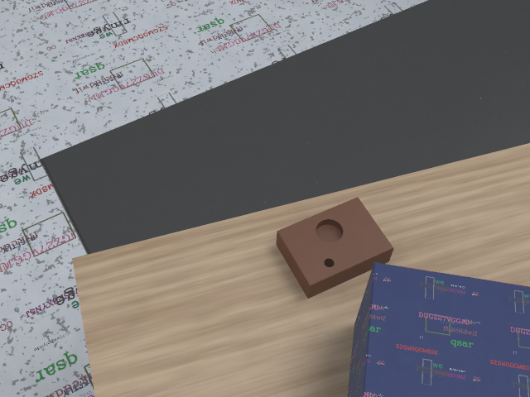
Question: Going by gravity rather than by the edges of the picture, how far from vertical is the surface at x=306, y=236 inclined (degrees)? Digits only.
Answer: 90

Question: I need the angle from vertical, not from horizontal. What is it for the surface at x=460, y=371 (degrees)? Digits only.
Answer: 90

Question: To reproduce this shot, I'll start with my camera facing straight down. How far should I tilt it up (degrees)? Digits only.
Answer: 34

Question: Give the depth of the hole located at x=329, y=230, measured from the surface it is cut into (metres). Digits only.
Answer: 0.008

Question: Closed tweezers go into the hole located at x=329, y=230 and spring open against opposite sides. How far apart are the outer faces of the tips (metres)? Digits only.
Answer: 0.021

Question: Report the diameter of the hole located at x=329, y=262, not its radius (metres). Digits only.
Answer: 0.008

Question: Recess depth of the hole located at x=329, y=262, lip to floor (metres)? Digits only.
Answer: 0.011

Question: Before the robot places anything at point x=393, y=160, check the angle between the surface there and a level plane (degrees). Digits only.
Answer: 0

